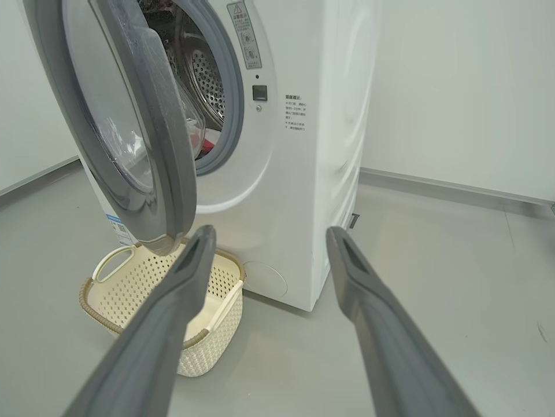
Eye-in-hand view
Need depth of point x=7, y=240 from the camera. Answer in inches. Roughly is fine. Depth: 35 in.
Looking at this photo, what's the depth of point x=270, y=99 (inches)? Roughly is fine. It's roughly 16 in from the lens.
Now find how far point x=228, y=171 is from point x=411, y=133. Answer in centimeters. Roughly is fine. About 65 cm apart.
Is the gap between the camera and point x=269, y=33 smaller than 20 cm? No.
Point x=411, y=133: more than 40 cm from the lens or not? Yes.
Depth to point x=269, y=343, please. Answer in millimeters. 569 mm from the camera.
